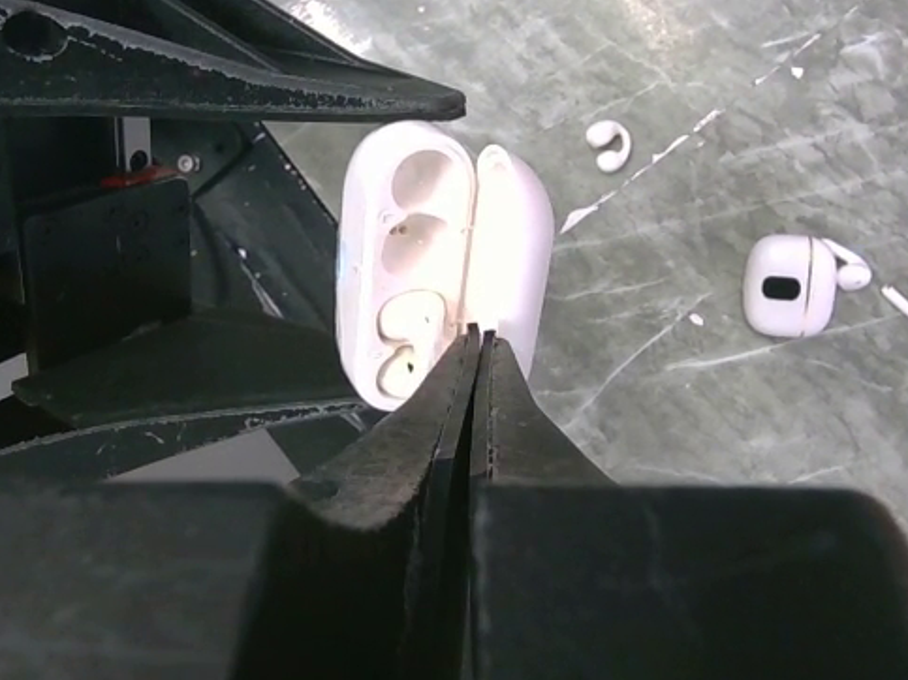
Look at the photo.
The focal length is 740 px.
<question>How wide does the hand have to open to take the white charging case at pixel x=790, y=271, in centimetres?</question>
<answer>Around 5 cm</answer>
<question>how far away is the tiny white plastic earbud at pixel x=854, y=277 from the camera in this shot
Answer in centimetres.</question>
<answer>Around 39 cm</answer>
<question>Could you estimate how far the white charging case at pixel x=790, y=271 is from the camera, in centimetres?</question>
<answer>Around 38 cm</answer>
